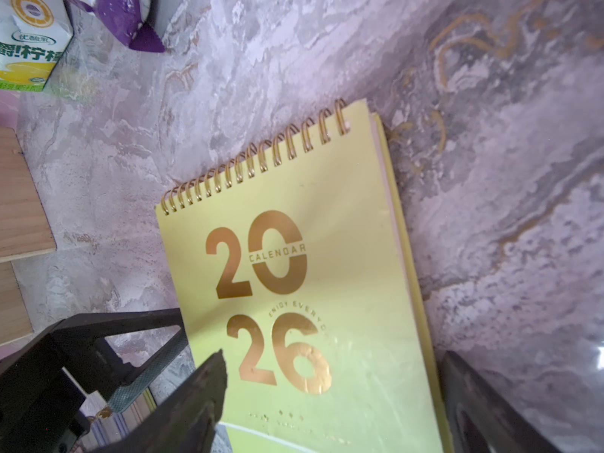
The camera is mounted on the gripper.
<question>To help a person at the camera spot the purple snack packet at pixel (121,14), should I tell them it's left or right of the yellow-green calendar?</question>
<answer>left</answer>
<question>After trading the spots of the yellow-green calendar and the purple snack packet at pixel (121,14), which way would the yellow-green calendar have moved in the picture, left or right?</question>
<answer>left</answer>
